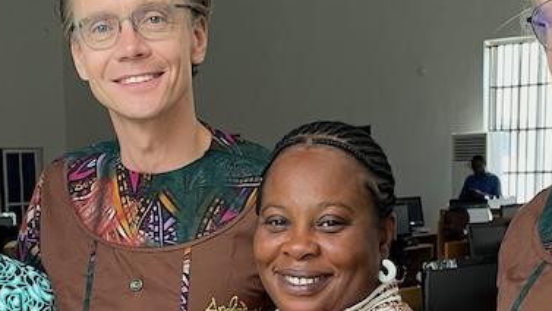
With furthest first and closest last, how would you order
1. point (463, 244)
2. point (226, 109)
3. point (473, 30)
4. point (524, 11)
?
1. point (226, 109)
2. point (473, 30)
3. point (463, 244)
4. point (524, 11)

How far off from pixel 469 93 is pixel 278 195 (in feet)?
32.8

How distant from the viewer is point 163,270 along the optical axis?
5.72 feet

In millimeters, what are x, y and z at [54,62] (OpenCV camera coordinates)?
(-3788, -1592, 15442)

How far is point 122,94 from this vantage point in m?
1.76

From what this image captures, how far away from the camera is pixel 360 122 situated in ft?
40.2

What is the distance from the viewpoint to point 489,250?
16.4 ft

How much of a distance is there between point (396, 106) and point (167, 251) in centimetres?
1020

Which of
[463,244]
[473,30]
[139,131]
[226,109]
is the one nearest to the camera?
[139,131]

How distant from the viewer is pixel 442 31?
11300 mm

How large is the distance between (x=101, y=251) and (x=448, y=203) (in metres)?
9.64

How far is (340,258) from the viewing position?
137cm

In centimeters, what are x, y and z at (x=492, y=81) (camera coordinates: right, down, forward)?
(263, -90, 1097)

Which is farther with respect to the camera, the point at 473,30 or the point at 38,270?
the point at 473,30

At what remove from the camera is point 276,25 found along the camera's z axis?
42.8 feet

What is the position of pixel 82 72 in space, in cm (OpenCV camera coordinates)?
(-40, -17, 186)

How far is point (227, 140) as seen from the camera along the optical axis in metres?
1.95

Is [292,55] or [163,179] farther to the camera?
[292,55]

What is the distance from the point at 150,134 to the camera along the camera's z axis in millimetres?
1817

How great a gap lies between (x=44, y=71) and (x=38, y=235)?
1387 centimetres

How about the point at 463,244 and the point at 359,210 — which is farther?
the point at 463,244

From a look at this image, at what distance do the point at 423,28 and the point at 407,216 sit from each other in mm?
3250

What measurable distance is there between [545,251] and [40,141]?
14.5m
